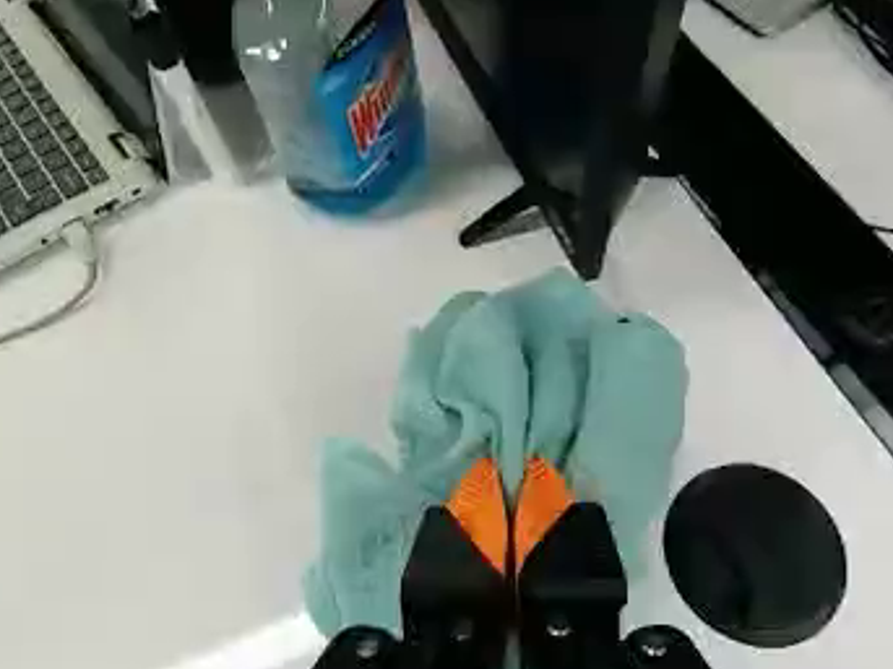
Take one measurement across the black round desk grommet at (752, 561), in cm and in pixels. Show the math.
Physical span ≈ 8.8 cm
Edge pixels: (719, 628), (793, 479)
Span in the image = √((793 - 719)² + (628 - 479)²) = 166 px
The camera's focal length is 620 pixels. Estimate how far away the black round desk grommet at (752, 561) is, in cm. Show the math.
Distance from the camera = focal length · physical span / span in the image = 620 · 8.8 / 166 = 32.9 cm
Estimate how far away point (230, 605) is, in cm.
30.4
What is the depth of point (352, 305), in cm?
38.4
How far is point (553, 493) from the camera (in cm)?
17.5
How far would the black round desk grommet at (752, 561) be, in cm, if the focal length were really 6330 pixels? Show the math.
Distance from the camera = focal length · physical span / span in the image = 6330 · 8.8 / 166 = 335.6 cm
